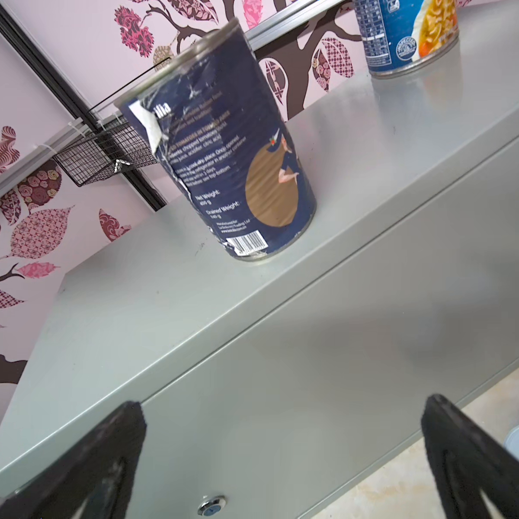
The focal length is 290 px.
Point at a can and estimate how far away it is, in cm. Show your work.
Pixel: (407, 29)
Opposite edges: (361, 38), (457, 38)
Apparent size = 457 - 361 = 96 px
Real size ~ 8.4 cm
Depth = focal length * real size / apparent size = 290 * 8.4 / 96 = 25.4 cm
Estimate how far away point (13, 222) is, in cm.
66.6
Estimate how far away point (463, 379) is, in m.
0.341
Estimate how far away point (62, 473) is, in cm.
6.5
